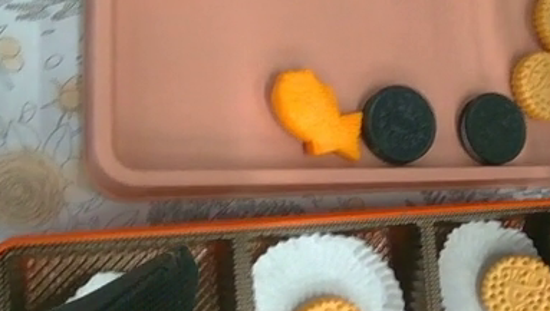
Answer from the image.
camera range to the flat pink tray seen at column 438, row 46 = 0.38 metres
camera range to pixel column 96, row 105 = 0.31 metres
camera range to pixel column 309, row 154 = 0.35 metres
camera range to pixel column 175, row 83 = 0.34 metres
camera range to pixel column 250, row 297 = 0.31 metres
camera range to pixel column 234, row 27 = 0.35 metres
